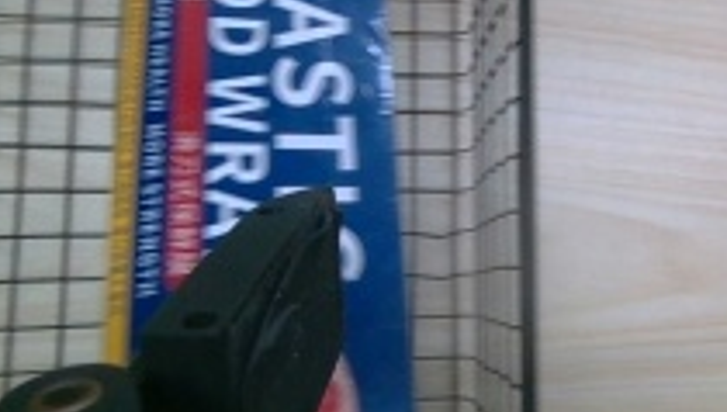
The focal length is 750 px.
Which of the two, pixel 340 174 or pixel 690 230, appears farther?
pixel 690 230

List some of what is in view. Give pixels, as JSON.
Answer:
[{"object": "black wire basket", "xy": [493, 122]}]

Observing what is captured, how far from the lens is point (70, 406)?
6.8 cm

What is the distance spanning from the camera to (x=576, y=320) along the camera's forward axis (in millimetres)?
240

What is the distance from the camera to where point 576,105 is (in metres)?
0.247

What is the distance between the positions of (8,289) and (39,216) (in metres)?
0.022

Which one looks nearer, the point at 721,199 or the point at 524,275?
the point at 524,275

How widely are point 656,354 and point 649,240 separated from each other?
3.8cm

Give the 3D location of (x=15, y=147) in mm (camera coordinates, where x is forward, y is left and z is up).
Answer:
(239, 99, 17)

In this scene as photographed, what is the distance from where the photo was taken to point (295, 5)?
0.504 feet

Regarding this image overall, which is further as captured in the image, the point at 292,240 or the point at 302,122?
the point at 302,122

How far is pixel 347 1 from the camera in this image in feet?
0.507

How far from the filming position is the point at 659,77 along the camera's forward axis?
0.816ft

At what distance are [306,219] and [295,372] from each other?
1.8cm

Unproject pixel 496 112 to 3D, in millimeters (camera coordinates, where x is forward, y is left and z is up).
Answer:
(225, -41, 28)

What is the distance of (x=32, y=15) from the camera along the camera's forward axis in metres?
0.242

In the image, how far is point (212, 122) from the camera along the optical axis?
146 millimetres

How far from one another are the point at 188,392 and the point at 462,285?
0.177 meters
